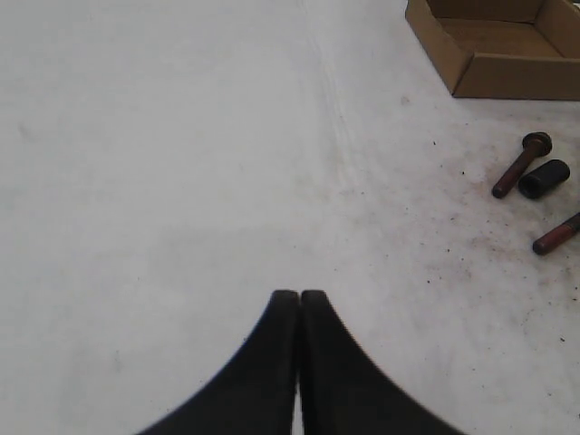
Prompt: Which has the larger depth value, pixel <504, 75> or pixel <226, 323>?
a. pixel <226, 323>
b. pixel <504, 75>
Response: b

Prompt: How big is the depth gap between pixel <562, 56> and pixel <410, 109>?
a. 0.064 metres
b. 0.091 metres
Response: b

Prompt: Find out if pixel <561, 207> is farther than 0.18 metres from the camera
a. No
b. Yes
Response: b

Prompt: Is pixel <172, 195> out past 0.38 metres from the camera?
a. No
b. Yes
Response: a

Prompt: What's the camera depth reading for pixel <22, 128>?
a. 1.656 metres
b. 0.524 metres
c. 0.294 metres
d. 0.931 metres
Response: c

